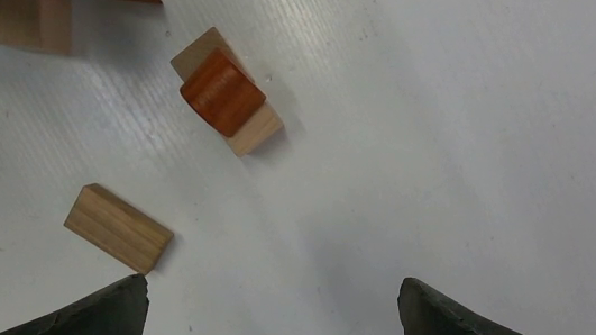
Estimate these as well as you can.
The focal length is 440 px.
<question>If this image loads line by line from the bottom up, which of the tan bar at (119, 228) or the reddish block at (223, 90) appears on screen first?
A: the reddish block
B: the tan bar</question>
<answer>B</answer>
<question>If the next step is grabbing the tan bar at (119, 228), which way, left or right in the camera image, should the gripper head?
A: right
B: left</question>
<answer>B</answer>
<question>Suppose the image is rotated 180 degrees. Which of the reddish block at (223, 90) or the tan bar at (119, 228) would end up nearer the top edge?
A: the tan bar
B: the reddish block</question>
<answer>A</answer>
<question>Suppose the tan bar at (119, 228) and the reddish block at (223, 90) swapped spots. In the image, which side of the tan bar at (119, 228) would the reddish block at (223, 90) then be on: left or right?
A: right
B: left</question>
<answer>B</answer>
